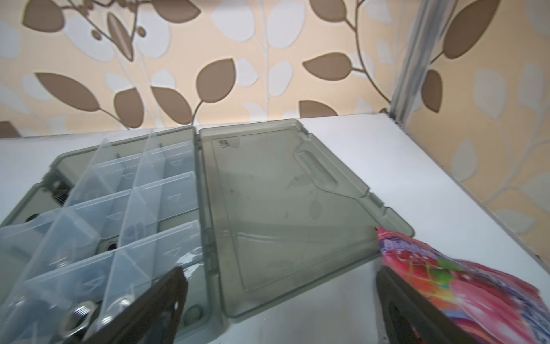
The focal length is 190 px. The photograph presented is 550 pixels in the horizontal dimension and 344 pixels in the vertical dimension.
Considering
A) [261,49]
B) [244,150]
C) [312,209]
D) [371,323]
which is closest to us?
[371,323]

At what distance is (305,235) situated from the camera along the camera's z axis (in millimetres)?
224

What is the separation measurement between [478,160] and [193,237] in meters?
0.432

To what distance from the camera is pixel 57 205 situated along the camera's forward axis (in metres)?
0.257

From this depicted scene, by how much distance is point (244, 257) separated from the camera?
20.7cm

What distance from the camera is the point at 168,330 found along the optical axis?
8.1cm

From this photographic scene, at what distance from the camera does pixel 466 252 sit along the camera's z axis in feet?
0.656

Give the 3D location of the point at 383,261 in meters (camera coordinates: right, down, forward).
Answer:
(0.091, 0.079, 0.173)

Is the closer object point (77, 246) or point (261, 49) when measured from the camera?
point (77, 246)

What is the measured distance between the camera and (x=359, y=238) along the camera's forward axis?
0.217 metres

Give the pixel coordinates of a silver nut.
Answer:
(78,315)

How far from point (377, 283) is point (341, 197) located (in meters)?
0.172

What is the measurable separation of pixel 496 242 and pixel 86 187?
47.2cm

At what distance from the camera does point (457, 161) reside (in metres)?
0.350

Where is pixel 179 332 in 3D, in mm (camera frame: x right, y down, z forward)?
(-66, 99, 123)

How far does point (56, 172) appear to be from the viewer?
0.888 ft

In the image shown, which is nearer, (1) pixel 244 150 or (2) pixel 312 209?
(2) pixel 312 209

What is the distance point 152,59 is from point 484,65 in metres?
0.604
